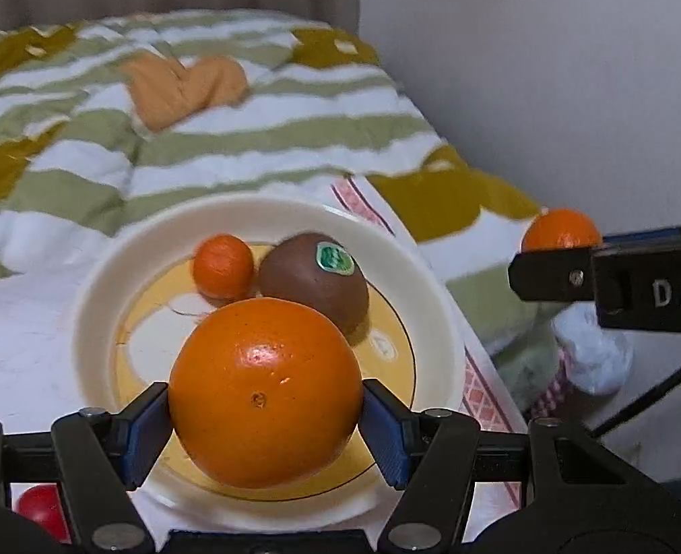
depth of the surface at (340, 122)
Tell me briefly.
76.3 cm.
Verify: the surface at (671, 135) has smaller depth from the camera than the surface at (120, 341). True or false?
false
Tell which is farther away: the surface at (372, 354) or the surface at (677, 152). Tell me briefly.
I'd go with the surface at (677, 152).
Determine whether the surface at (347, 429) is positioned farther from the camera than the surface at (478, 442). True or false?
true
